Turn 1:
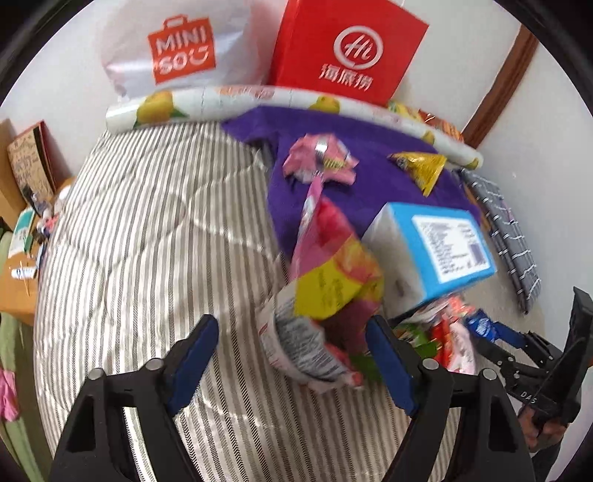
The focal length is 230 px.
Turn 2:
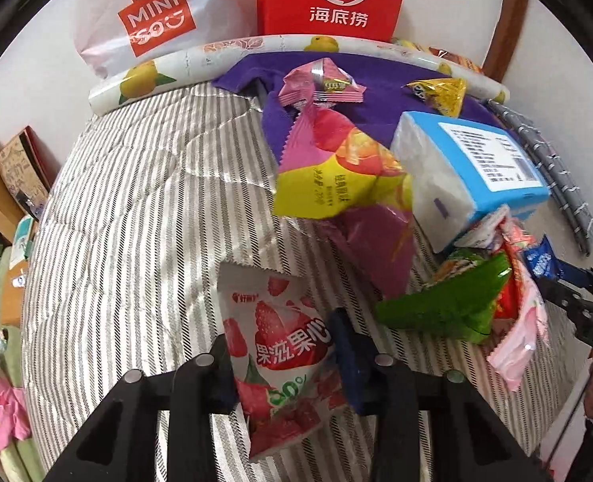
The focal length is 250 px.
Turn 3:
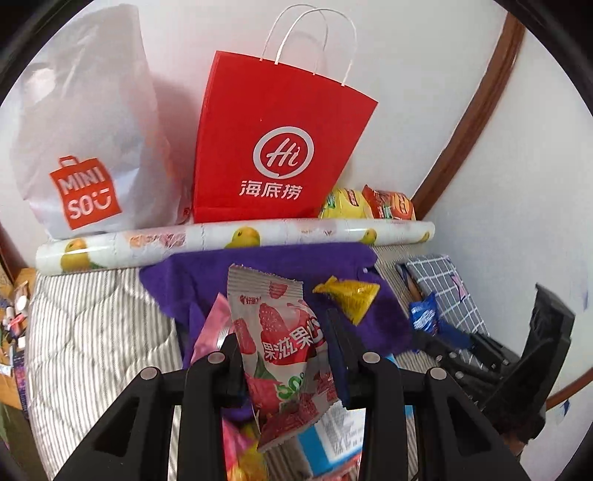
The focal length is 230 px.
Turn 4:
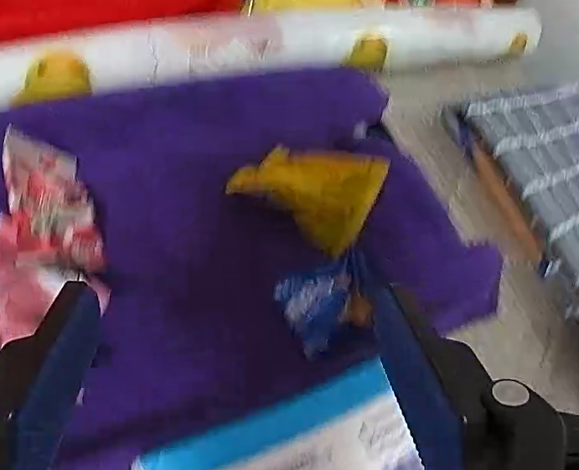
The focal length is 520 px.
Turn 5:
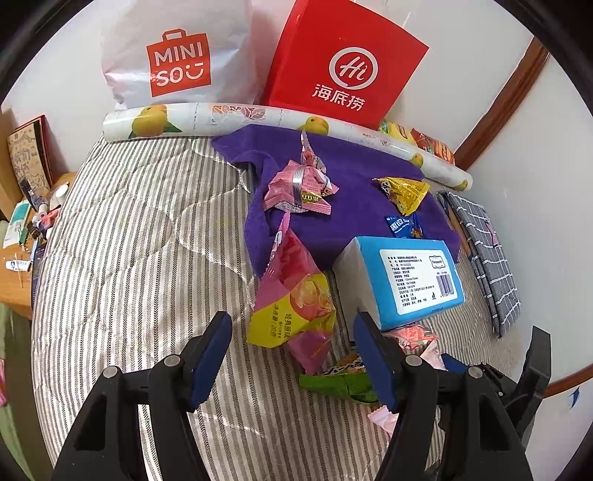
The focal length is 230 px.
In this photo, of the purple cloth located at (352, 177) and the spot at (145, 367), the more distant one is the purple cloth located at (352, 177).
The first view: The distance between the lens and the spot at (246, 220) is 20.8 cm.
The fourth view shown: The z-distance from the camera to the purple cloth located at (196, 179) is 32.5 cm.
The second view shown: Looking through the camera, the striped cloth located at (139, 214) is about 15.4 cm away.
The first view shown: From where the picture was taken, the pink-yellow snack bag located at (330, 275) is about 11.9 cm away.
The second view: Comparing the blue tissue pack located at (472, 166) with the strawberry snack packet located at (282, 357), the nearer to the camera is the strawberry snack packet.
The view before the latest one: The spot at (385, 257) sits 34.3 cm from the camera.
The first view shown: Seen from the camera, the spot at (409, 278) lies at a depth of 16.2 cm.
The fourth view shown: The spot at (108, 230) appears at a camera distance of 28.9 cm.
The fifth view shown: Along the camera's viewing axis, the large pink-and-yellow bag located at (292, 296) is 14.5 cm out.
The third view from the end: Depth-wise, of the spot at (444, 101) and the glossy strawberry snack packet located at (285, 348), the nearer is the glossy strawberry snack packet located at (285, 348).
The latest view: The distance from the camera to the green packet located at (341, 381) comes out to 15.3 cm.
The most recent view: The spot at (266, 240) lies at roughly 19.5 cm from the camera.
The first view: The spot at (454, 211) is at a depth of 21.0 cm.
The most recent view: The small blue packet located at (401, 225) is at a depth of 30.2 cm.
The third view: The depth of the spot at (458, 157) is 53.2 cm.
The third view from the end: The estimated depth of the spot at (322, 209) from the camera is 43.0 cm.
